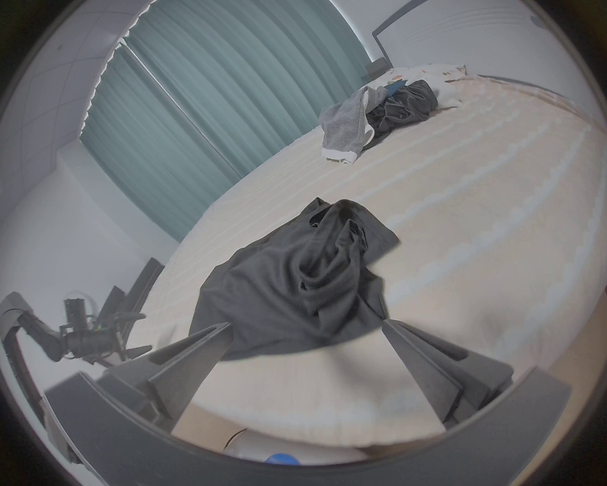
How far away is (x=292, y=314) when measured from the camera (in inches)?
5.94

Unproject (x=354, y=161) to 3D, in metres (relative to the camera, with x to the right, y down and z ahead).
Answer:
(0.111, -0.178, 0.326)

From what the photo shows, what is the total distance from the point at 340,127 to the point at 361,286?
1.209ft

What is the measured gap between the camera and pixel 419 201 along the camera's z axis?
0.165m

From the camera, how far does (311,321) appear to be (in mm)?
140

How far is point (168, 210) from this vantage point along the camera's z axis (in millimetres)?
1861

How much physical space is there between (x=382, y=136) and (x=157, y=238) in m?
2.896

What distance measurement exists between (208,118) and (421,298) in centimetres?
196.5

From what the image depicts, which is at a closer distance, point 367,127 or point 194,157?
point 367,127

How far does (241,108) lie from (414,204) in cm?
173.8

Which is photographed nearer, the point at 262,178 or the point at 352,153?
the point at 352,153

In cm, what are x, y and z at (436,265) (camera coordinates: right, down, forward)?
(11.2, 1.8, 11.4)

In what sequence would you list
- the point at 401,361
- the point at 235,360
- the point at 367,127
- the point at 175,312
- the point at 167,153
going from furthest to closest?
the point at 167,153 → the point at 175,312 → the point at 367,127 → the point at 235,360 → the point at 401,361

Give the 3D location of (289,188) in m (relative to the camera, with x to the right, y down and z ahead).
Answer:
(-0.036, -0.149, 0.431)

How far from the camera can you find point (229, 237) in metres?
0.464

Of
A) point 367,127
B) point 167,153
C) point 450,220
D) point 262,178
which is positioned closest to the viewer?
point 450,220

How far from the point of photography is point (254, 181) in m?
0.858

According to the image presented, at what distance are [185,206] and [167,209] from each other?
341 mm

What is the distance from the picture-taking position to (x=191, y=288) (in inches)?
15.92

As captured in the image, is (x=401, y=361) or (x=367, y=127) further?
(x=367, y=127)

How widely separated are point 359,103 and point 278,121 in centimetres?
137.1

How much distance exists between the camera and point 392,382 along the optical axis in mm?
83

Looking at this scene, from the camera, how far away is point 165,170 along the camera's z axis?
150.0cm
